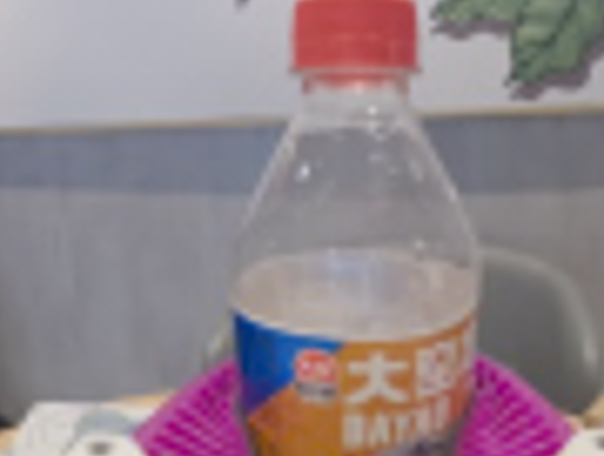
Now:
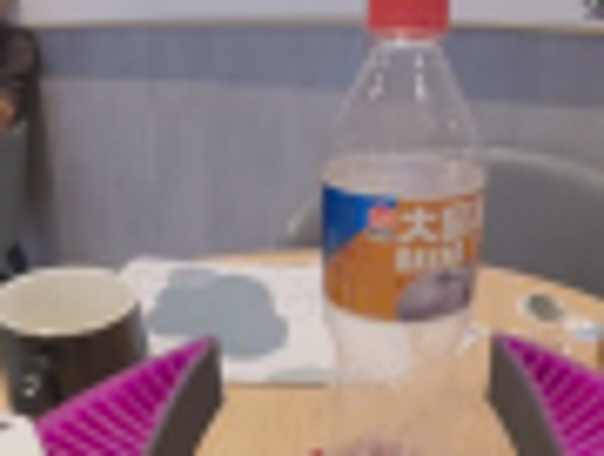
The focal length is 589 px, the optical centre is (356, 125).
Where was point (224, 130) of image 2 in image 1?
[139, 241]
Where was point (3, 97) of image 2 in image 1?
out of view
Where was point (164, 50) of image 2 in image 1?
[72, 158]
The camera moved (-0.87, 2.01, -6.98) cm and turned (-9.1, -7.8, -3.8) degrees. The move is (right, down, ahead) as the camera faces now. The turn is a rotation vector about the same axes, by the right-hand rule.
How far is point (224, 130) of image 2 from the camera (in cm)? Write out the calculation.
In image 1: (139, 241)
Lens distortion: too large to triangulate
Depth by eye ~ 153.8 cm
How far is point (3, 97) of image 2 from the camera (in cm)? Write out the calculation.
In image 1: out of view, so can't triangulate
Depth by eye ~ 156.8 cm
